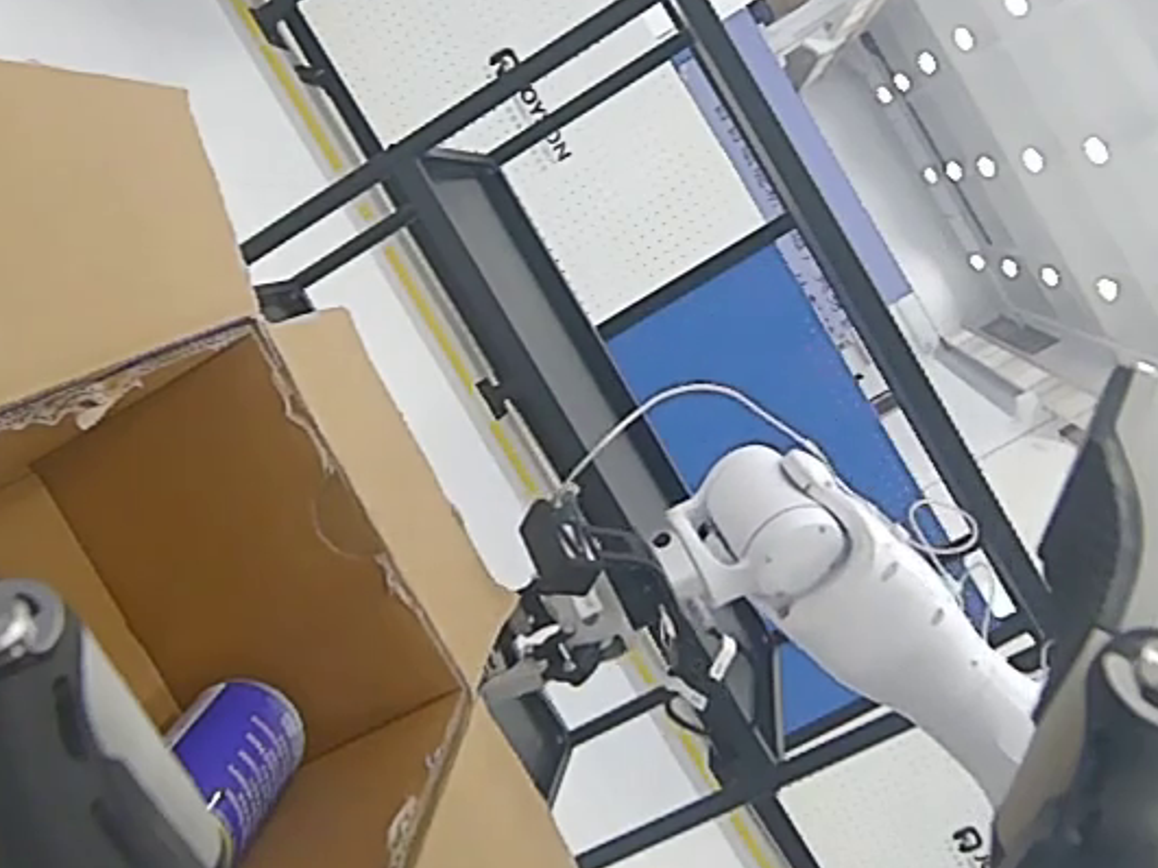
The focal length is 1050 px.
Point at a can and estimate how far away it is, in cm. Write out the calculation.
Location: (238, 744)
Endpoints: (179, 722), (276, 796)
Apparent span = sqrt((276 - 179)^2 + (796 - 722)^2) = 122 px
Real span: about 5.9 cm
Distance from the camera = focal length * real span / apparent span = 1050 * 5.9 / 122 = 50.8 cm
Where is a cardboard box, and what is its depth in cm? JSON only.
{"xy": [7, 264], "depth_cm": 34.9}
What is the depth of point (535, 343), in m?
1.07
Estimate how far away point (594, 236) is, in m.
3.23
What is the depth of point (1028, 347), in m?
6.53
